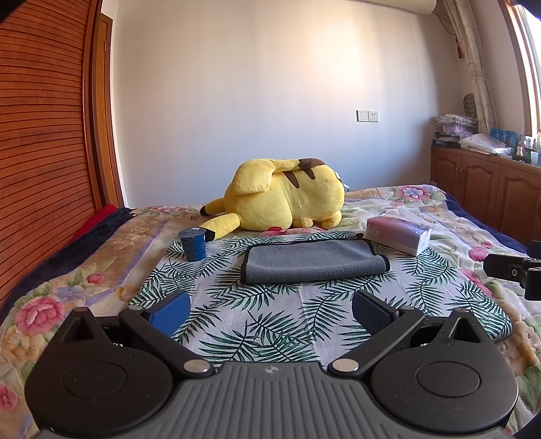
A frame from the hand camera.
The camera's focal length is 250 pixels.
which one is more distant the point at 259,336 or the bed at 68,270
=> The bed at 68,270.
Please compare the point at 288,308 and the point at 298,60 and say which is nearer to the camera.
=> The point at 288,308.
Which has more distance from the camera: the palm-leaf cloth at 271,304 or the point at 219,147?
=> The point at 219,147.
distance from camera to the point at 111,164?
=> 1.533 m.
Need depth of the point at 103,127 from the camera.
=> 1.395 m.
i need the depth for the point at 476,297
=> 0.346 m.
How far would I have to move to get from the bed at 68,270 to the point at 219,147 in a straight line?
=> 1.380 m.
